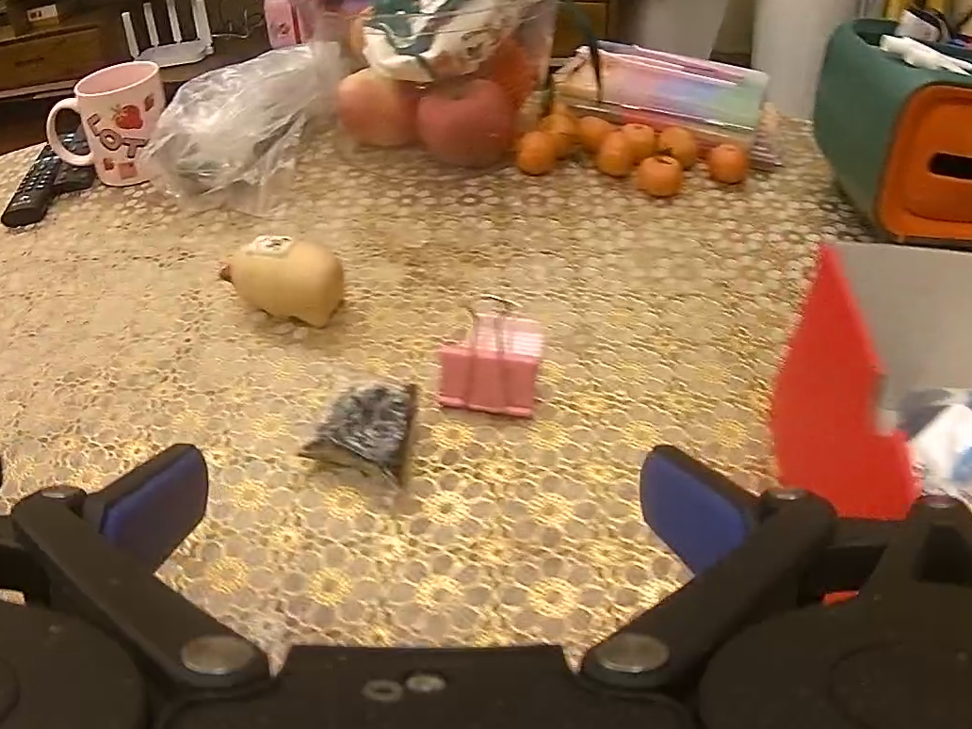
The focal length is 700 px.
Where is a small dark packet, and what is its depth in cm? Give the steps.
Location: (365, 432)
Opposite edges: (326, 410), (411, 436)
Apparent size = √((411 − 326)² + (436 − 410)²) = 89 px
Physical size ≈ 4.5 cm
Distance = focal length × physical size / apparent size = 700 × 4.5 / 89 = 35.4 cm
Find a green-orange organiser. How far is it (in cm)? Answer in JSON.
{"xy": [947, 136], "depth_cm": 37.5}
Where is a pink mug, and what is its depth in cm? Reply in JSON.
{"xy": [114, 126], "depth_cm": 55.5}
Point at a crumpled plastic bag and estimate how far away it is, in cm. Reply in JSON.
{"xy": [241, 131], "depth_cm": 52.3}
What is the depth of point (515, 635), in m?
0.261
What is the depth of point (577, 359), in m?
0.388
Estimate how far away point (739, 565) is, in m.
0.070
